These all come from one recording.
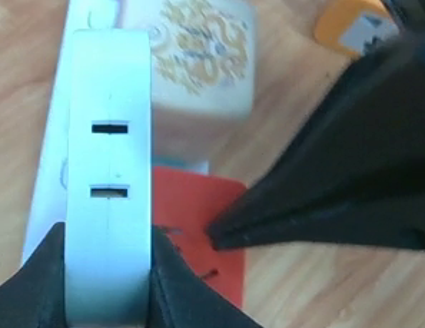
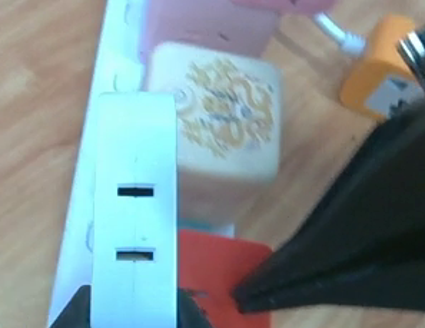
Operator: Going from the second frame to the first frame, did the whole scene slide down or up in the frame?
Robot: up
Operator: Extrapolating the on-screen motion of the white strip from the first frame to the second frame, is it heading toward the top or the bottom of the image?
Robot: the bottom
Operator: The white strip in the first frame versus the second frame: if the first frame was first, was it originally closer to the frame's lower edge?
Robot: no
